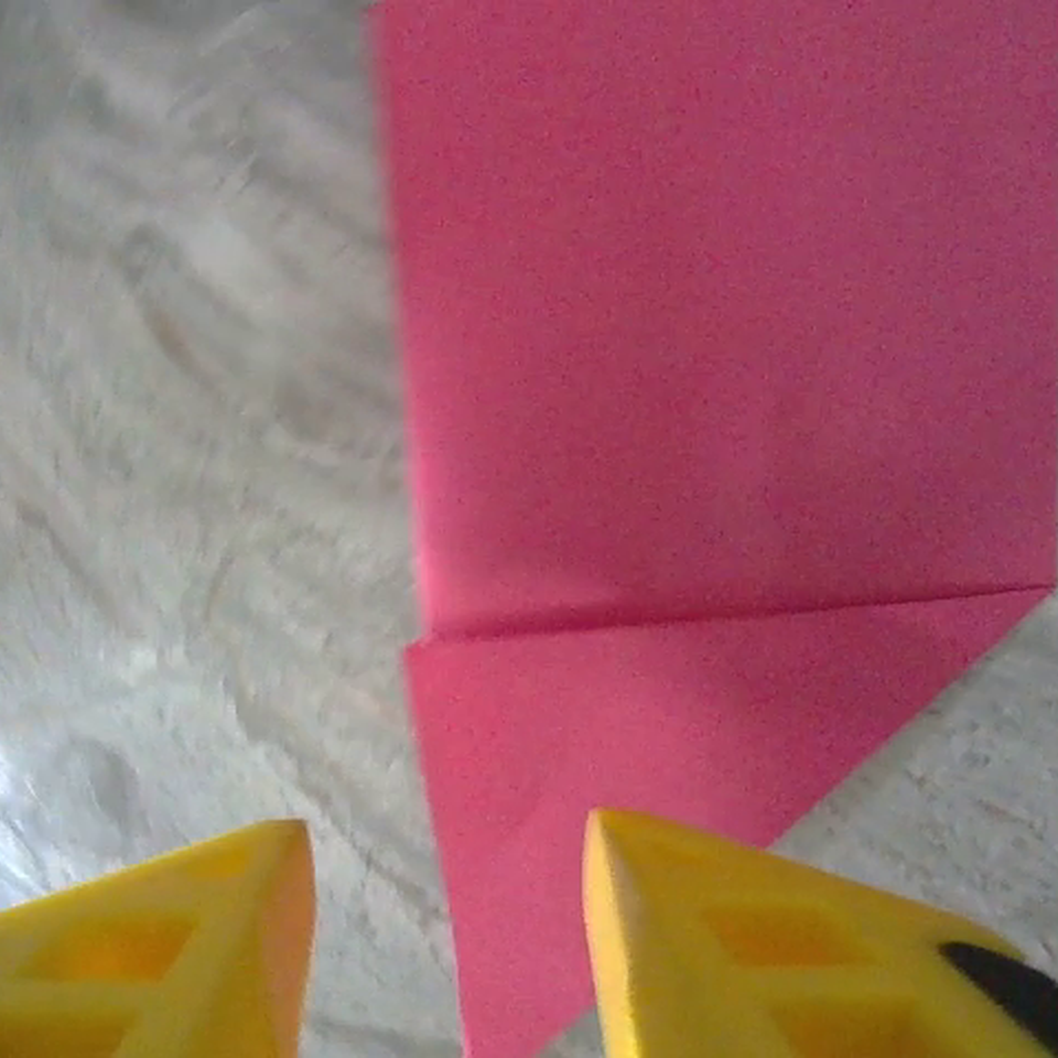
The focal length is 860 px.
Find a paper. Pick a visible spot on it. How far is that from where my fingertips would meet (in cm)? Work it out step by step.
Where the fingertips would meet: at (451, 855), depth ≈ 9.3 cm
Paper: at (730, 247), depth ≈ 13.3 cm
Forward = object depth - fingertip depth = 13.3 - 9.3 = 4.0 cm
Right of the fingertips ≈ 4.4 cm
Down from the fingertips ≈ -7.9 cm
Distance = √(forward² + right² + down²) = √(4.0² + 4.4² + (-7.9)²) = 9.9 cm
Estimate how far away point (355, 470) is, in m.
0.163
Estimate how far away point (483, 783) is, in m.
0.158
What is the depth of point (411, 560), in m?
0.161
